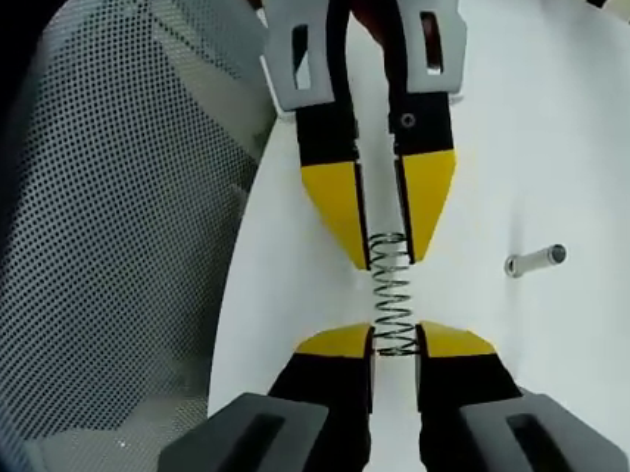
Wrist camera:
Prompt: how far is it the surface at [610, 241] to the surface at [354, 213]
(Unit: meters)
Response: approximately 0.231m

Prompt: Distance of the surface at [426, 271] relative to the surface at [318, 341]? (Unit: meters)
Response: approximately 0.121m

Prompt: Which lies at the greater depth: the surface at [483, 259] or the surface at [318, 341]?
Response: the surface at [483, 259]

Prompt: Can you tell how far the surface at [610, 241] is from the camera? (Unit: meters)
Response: approximately 0.172m

